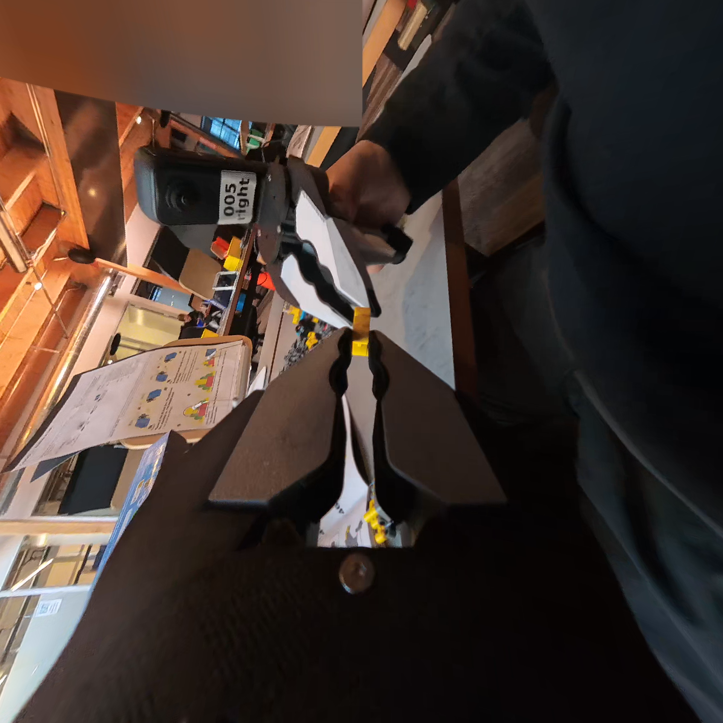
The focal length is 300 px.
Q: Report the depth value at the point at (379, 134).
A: ~0.262 m.
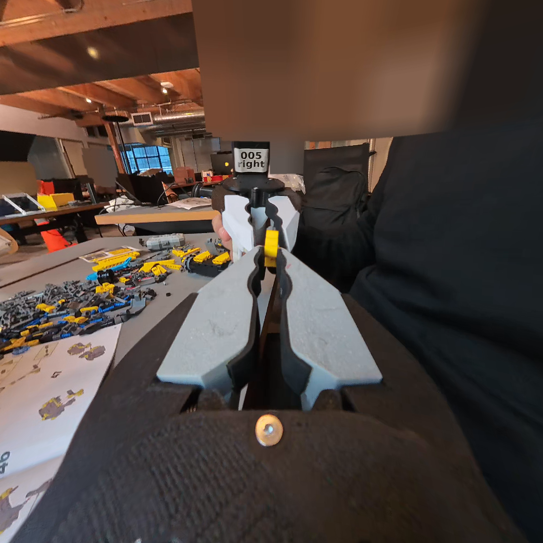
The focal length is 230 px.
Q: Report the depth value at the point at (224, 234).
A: ~0.255 m.
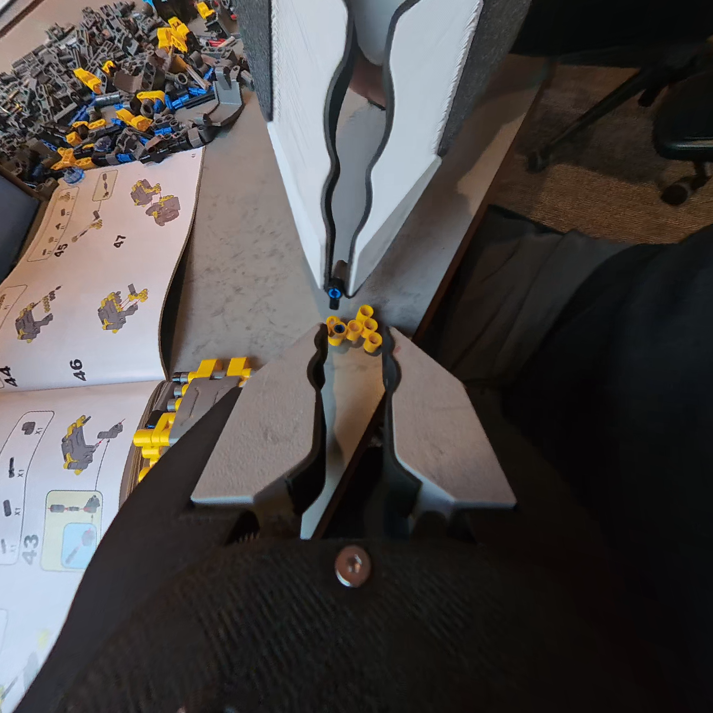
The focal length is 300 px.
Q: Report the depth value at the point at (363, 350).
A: ~0.155 m.
